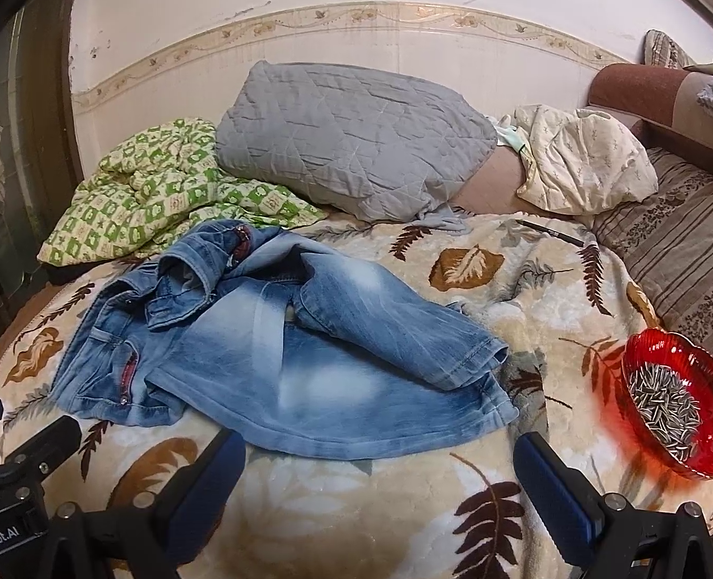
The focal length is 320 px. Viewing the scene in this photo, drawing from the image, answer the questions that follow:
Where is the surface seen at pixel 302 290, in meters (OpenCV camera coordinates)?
(-0.056, 0.001, 0.338)

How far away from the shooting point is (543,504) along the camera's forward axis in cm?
7.0

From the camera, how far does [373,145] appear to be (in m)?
0.57

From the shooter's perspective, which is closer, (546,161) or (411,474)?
(411,474)

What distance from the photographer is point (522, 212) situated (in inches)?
26.53

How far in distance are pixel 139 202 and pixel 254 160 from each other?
27.5 centimetres

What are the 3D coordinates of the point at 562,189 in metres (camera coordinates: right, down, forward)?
(0.464, -0.249, 0.614)

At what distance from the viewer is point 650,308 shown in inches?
13.23

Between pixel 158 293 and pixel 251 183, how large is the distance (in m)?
0.36

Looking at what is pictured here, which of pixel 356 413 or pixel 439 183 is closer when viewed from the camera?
pixel 356 413

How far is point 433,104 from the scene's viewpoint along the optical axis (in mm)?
582

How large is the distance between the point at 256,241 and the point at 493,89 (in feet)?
2.82

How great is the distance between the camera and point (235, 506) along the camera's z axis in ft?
0.62

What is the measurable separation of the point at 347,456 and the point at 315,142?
1.818 ft

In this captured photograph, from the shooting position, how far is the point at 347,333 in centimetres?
30.5

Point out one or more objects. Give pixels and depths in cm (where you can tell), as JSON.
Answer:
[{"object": "red bowl", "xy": [687, 402]}, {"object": "pen", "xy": [550, 231], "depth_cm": 58.2}]

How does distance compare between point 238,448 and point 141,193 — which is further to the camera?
point 141,193

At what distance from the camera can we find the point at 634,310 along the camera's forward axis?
324 millimetres
